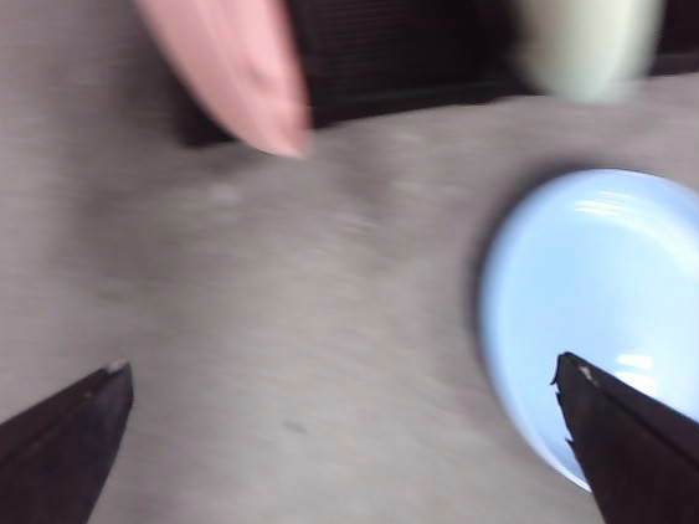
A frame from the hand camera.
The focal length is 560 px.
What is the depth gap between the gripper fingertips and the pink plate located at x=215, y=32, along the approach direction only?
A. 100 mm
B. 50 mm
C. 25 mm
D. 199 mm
A
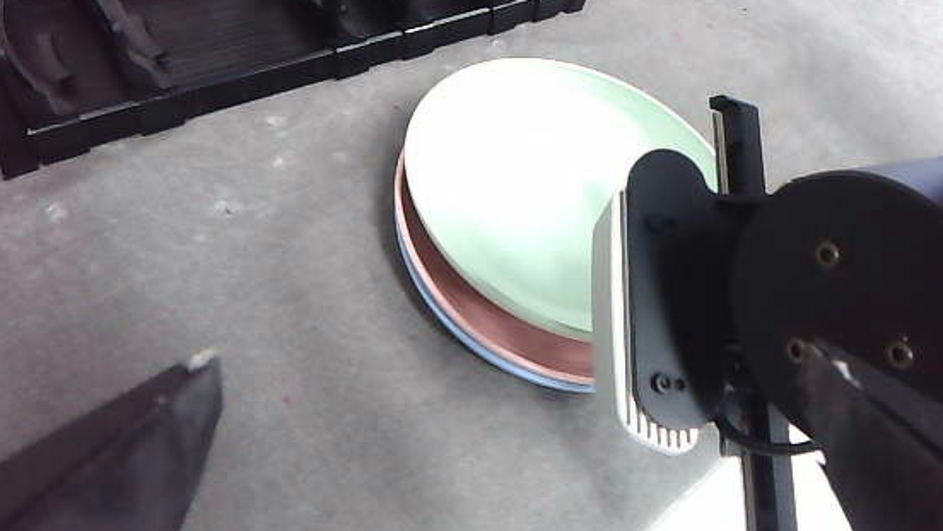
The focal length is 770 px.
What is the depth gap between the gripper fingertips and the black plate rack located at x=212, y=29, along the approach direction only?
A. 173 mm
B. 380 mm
B
